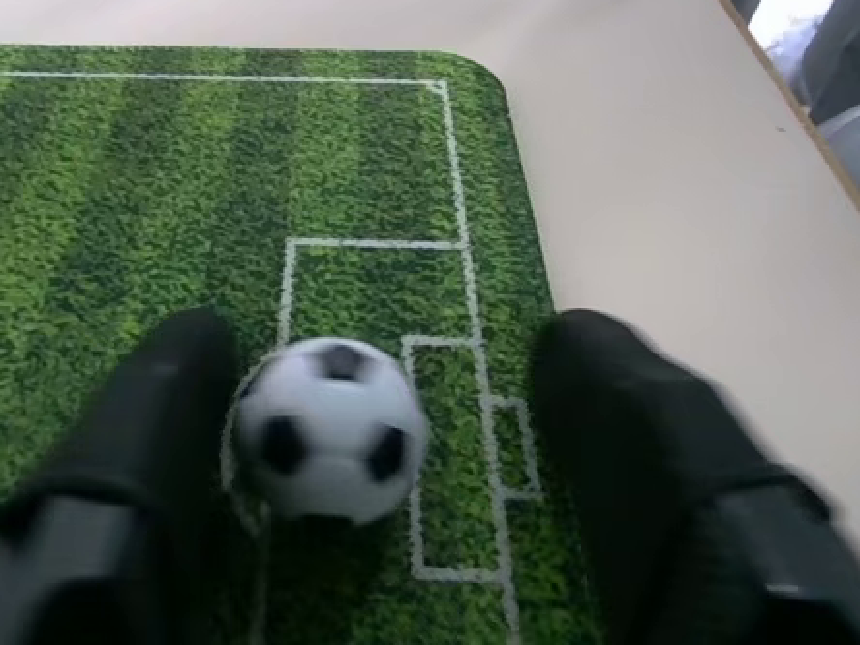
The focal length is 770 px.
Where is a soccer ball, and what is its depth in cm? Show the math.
Location: (330, 438)
Edge pixels: (236, 422), (428, 437)
Size in the image = √((428 − 236)² + (437 − 422)²) = 193 px
Actual size ≈ 2.3 cm
Distance = focal length × actual size ÷ size in the image = 770 × 2.3 ÷ 193 = 9.2 cm
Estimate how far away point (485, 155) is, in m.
0.143
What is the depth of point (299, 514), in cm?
8.8
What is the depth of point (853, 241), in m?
0.129
